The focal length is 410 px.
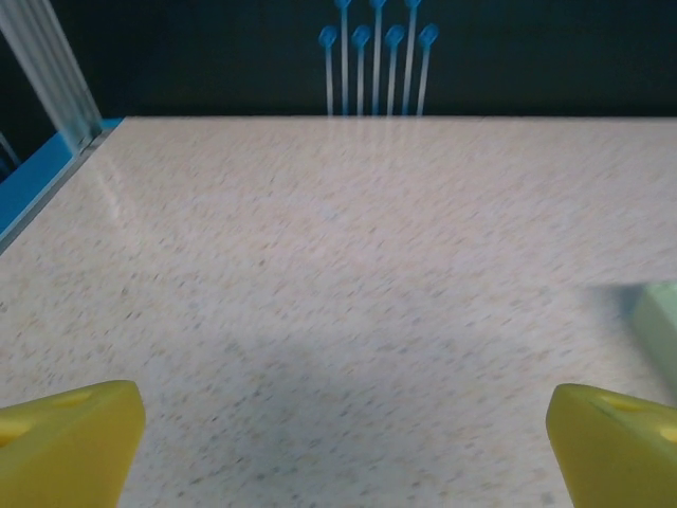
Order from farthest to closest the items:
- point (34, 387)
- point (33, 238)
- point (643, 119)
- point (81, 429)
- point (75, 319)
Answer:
point (643, 119), point (33, 238), point (75, 319), point (34, 387), point (81, 429)

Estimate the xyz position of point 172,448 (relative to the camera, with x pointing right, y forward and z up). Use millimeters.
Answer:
(-91, 224, -107)

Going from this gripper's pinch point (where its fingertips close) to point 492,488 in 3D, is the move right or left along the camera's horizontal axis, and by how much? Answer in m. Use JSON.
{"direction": "right", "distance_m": 0.076}

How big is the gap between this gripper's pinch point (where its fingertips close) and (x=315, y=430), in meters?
0.151

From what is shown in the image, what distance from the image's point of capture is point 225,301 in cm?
29.7

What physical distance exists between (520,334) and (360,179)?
0.208 meters

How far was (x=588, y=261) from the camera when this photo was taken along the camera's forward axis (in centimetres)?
31.5

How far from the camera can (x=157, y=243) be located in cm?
34.3

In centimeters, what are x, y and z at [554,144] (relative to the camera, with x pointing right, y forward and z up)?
(23.3, 44.0, 11.7)

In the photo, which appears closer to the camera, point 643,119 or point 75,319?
point 75,319

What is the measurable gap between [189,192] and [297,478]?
0.925 ft

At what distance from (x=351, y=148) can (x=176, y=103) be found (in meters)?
0.244

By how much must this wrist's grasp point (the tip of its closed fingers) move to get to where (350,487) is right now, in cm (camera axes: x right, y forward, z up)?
(0.5, 11.5, -8.5)

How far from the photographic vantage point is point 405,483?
20.8cm

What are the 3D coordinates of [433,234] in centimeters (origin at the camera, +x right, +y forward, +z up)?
(7.9, 34.2, 1.6)

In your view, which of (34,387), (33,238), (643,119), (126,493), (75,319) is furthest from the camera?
(643,119)

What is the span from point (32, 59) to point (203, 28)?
0.193 metres

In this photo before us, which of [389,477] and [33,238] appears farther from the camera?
[33,238]

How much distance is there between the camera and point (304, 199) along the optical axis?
38.2 cm

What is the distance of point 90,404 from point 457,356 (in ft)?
0.731

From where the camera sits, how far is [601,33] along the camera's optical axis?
44.0 cm

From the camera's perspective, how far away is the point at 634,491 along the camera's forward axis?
6.7 centimetres

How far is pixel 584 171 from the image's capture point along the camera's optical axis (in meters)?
0.402

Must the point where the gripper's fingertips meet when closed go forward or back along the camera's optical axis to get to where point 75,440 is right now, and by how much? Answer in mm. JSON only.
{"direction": "back", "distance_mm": 21}

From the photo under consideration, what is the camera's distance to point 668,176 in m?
0.393

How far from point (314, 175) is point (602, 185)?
27.4 centimetres
